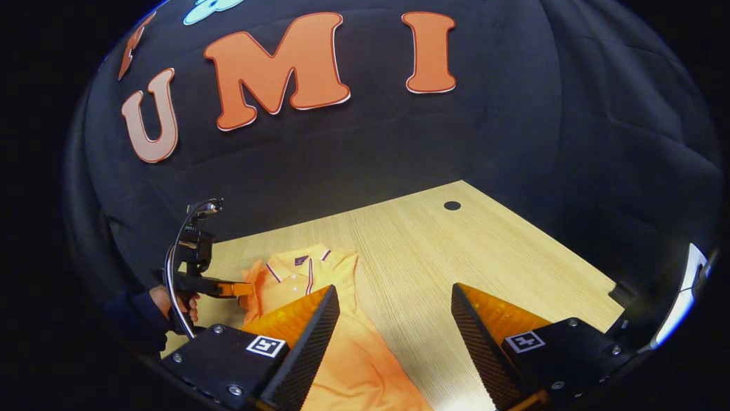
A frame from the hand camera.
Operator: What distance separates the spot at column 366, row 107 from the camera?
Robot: Close to 54.7 cm.
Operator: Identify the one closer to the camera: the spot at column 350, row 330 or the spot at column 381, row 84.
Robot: The closer one is the spot at column 350, row 330.
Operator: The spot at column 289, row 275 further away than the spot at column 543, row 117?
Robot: no
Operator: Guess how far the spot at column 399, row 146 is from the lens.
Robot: Somewhere near 64.2 cm.
